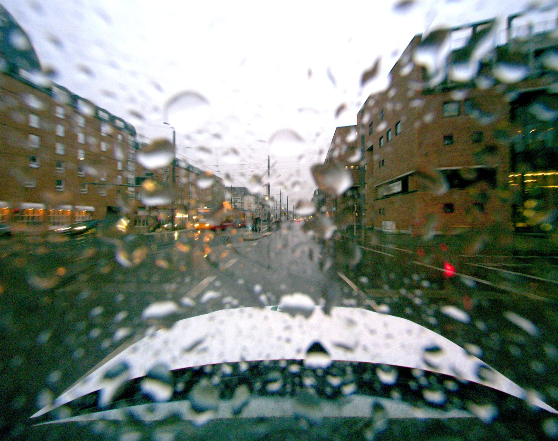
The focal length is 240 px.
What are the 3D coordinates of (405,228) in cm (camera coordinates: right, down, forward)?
(1415, 83, 2569)

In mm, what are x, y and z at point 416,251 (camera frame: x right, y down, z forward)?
(13977, 3076, 23348)

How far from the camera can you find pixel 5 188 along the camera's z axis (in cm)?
3056

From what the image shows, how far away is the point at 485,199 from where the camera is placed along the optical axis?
2131 cm

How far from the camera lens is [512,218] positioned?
20674 millimetres

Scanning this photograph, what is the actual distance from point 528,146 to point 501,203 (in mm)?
7216

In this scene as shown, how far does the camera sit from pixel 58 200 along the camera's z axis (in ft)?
122

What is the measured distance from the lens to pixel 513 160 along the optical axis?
2102cm

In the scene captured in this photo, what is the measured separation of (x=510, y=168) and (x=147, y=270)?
29.2 meters

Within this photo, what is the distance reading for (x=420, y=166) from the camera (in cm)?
2313

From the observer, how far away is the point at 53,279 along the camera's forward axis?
6.01 metres

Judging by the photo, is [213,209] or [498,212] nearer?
[498,212]

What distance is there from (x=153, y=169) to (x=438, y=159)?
59751 mm

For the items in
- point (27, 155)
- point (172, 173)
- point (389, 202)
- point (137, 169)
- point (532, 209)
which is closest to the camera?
point (532, 209)

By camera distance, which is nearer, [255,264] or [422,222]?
[255,264]

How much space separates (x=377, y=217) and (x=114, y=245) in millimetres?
31875

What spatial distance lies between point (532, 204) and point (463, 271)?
8.08 meters

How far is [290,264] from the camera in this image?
7.98 meters

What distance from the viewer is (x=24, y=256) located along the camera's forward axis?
9.98m

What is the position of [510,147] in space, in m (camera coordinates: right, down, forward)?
(21.14, -6.57, 20.62)

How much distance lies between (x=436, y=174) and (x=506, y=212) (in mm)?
6844

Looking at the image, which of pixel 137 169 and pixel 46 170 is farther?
pixel 137 169

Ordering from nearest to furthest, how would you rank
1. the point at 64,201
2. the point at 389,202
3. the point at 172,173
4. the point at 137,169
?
1. the point at 389,202
2. the point at 64,201
3. the point at 137,169
4. the point at 172,173
